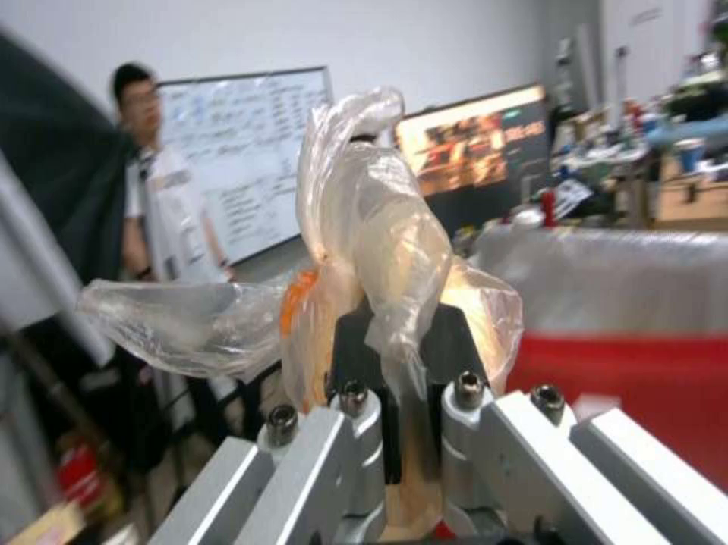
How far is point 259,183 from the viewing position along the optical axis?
254.3 centimetres

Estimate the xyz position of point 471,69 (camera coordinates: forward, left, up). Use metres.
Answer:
(4.302, -1.264, 1.790)

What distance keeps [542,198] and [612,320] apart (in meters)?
1.072

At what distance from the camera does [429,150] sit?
4.670 ft

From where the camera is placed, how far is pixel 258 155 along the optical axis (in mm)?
2538

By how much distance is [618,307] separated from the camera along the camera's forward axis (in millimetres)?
434

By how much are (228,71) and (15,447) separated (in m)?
1.902

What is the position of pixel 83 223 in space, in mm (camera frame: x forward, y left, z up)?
(905, 702, 93)

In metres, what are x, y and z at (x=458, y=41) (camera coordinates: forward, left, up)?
(4.139, -1.071, 1.961)

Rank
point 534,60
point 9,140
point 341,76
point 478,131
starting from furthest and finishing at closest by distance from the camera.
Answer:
point 534,60 → point 341,76 → point 478,131 → point 9,140

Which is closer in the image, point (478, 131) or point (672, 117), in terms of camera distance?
point (478, 131)

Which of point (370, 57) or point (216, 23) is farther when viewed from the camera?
point (370, 57)

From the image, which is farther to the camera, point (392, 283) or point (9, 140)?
point (9, 140)

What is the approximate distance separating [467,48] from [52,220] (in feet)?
14.154

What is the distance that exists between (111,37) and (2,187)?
1.663 m

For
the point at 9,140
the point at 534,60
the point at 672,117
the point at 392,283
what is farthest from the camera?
the point at 534,60

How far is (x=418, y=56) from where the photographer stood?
12.133 feet

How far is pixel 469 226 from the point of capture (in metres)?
1.475

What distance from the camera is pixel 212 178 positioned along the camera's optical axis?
7.656 feet

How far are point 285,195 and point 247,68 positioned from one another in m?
0.698

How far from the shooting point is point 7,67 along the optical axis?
82.1 cm

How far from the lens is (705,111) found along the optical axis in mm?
2011

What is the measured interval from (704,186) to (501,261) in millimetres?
1456
